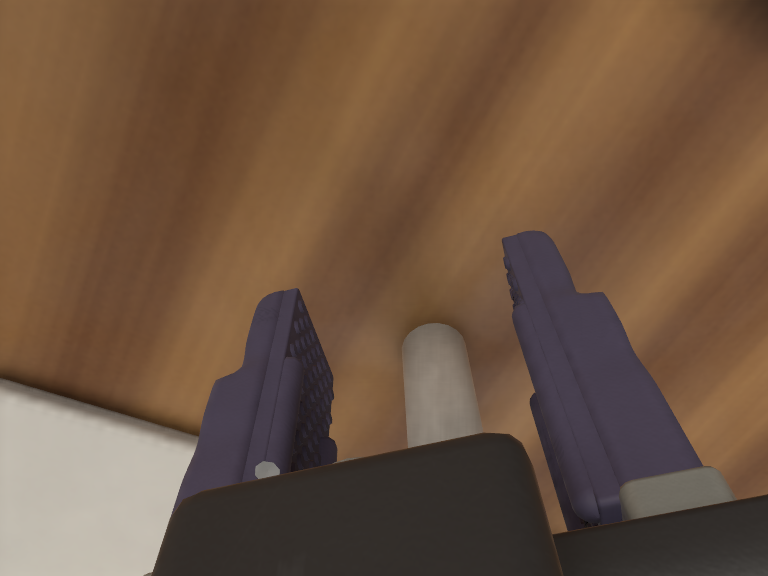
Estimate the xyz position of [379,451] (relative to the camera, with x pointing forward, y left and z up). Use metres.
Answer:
(0.229, 0.002, -0.056)

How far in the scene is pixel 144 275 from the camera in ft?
0.633

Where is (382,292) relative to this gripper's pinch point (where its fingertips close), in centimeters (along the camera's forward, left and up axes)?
(3.9, 0.7, 0.4)

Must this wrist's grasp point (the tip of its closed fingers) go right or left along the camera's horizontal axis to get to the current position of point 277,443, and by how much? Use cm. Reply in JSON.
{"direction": "left", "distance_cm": 2.4}

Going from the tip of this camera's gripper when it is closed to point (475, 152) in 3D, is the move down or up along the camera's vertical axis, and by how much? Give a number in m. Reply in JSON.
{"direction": "up", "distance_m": 0.041}

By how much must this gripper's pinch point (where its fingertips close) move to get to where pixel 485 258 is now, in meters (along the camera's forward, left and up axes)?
(0.033, -0.022, 0.014)

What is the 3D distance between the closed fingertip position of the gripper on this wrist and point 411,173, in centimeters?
4.1

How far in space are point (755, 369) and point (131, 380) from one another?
0.199m

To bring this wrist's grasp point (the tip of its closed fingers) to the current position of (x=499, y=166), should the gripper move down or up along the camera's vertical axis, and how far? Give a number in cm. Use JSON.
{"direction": "up", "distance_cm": 3.8}

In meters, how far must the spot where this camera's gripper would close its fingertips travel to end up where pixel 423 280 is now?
0.038

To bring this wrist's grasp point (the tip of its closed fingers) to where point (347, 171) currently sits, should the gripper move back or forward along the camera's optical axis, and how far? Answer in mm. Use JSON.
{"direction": "forward", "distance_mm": 19}

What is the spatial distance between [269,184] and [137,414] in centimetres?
9.5

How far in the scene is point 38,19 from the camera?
15.7cm

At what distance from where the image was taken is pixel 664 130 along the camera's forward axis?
173mm

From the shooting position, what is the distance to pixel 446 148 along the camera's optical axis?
17.5 centimetres

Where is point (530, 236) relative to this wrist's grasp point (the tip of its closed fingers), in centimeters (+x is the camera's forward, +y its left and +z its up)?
(-1.5, -2.5, 1.7)

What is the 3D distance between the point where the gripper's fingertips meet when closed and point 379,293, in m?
0.040

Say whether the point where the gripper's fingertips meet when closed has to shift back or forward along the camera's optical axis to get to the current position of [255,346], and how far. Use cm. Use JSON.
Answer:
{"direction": "back", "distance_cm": 2.2}

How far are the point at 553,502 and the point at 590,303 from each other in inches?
5.86

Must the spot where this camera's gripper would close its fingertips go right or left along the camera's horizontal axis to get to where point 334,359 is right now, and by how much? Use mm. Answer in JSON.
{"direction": "left", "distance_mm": 22}
